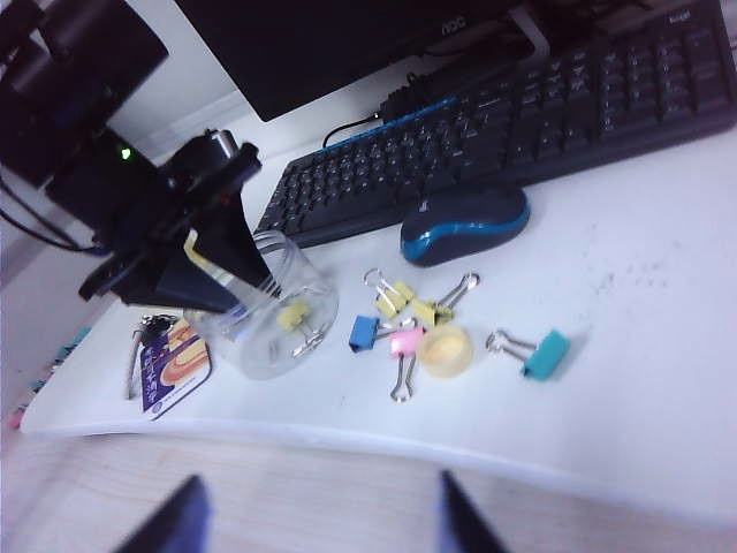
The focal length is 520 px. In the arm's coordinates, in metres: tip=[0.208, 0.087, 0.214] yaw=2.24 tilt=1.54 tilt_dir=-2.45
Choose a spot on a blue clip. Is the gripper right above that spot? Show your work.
Blue clip: pixel (548, 351)
Going straight down, the gripper lands: below the image
Offset right in the image: about 0.033 m
Offset up in the image: about 0.143 m
Image right, in the arm's axes = (cos(yaw), sin(yaw)) = (cos(2.24), sin(2.24)) = (-0.620, 0.784)
Image up, in the arm's axes = (-sin(yaw), cos(yaw)) = (-0.784, -0.620)
Move = offset right * image right + offset up * image up = 0.033 * (-0.620, 0.784) + 0.143 * (-0.784, -0.620) = (-0.133, -0.063) m
Goal = tip + move = (0.208, 0.087) + (-0.133, -0.063) = (0.075, 0.024) m
Distance to move = sqrt((-0.133)^2 + (-0.063)^2) = 0.147 m
Lined up (within 0.02 m)? 0.147 >= 0.02, so no
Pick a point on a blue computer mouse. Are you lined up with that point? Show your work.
Blue computer mouse: pixel (451, 225)
Going straight down, the gripper lands: below the image
Offset right in the image: about 0.004 m
Offset up in the image: about 0.262 m
Image right, in the arm's axes = (cos(yaw), sin(yaw)) = (cos(2.24), sin(2.24)) = (-0.620, 0.784)
Image up, in the arm's axes = (-sin(yaw), cos(yaw)) = (-0.784, -0.620)
Move = offset right * image right + offset up * image up = 0.004 * (-0.620, 0.784) + 0.262 * (-0.784, -0.620) = (-0.208, -0.159) m
Goal = tip + move = (0.208, 0.087) + (-0.208, -0.159) = (0.000, -0.072) m
Distance to move = sqrt((-0.208)^2 + (-0.159)^2) = 0.262 m
Lined up (within 0.02 m)? 0.262 >= 0.02, so no
